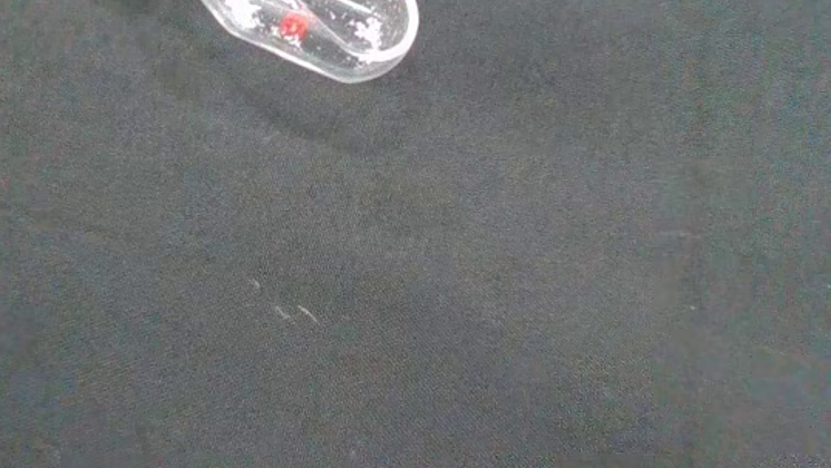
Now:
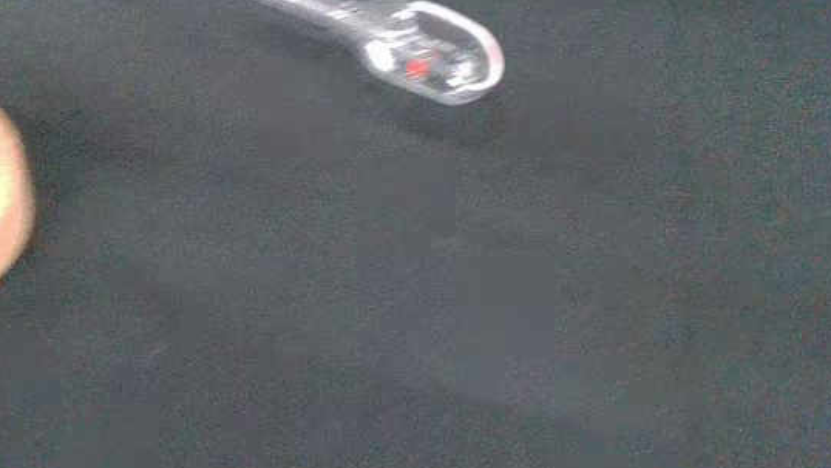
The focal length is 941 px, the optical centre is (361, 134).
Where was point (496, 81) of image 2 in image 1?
[410, 46]
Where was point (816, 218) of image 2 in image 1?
out of view
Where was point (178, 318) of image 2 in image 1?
out of view
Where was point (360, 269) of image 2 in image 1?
[149, 353]
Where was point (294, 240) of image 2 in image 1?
[44, 301]
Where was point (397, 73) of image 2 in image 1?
[260, 31]
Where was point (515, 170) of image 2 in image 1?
[431, 190]
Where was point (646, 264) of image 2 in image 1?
[626, 350]
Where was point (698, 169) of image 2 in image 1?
[725, 193]
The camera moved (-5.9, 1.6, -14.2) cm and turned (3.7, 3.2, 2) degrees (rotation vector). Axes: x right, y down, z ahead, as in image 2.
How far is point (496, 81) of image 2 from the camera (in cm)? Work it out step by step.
Same point in image 1: (410, 46)
Lens distortion: small
Corrected for the turn = (410, 46) rotated by (-3.7, -3.2, -2) degrees = (355, 106)
Disparity in x = 355 - 496 = -141 px
Pixels from centre = 355 - 361 = -6 px
Depth = (focal length · move right - pixels from centre · move ahead) / disparity = (941 · (-5.9) - (-6) · (-14.2)) / (-141) = (-5551.9 - 85.2) / (-141) = -5637.1 / (-141) = 40.0 cm
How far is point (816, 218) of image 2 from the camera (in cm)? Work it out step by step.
Same point in image 1: out of view, so can't triangulate
Depth ≈ 41.4 cm
